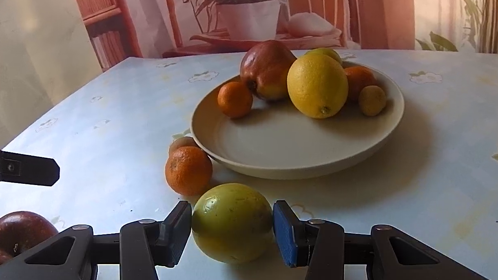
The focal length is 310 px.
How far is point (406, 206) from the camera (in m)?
0.17
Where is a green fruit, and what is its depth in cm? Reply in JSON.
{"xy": [231, 217], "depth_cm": 13.1}
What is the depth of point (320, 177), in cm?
21.9
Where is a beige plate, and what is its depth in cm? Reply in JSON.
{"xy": [272, 143], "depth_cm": 26.2}
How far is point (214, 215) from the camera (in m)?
0.13
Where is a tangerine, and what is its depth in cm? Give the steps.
Pixel: (188, 169)
Edges: (164, 170), (212, 170)
Size in the image = 212 - 164 = 48 px
Physical size ≈ 3.6 cm
Distance = focal length · physical size / size in the image = 310 · 3.6 / 48 = 23.2 cm
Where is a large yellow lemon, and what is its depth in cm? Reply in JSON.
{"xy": [317, 82], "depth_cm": 24.3}
